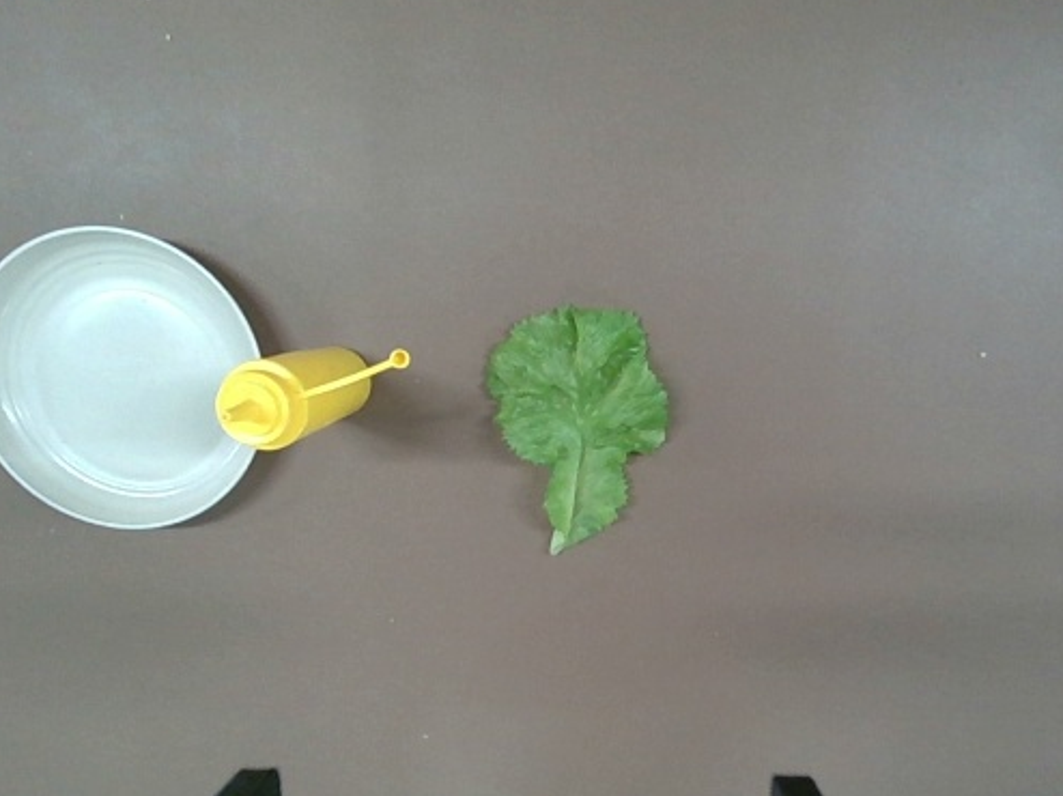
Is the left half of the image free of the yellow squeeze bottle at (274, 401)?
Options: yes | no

no

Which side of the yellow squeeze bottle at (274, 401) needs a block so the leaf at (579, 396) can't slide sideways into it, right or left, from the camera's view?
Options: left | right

right

